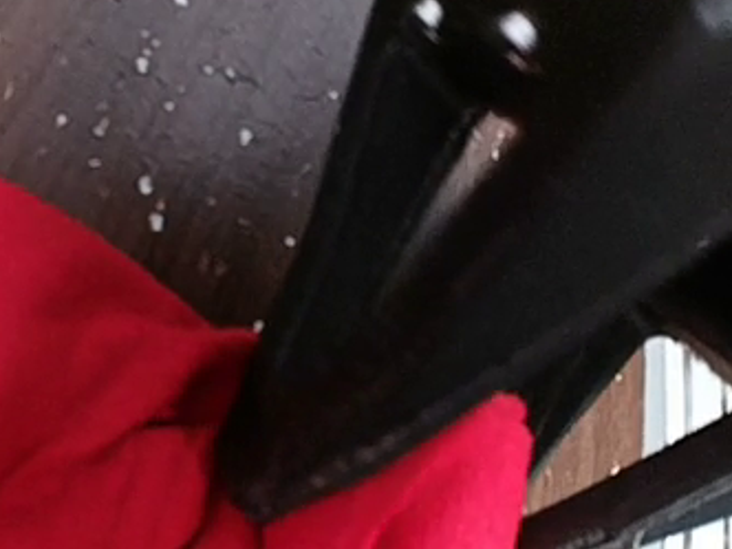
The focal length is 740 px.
**Under 4cm from the camera, point x=457, y=356?**
No

**How far into the scene is point x=261, y=298, counting from the camera? Round it.**
12cm

**camera to point x=426, y=151 distance pls
Round it.**
9cm

**Can you tell me which is farther away, point x=702, y=477 or point x=298, y=98?**
Point x=298, y=98

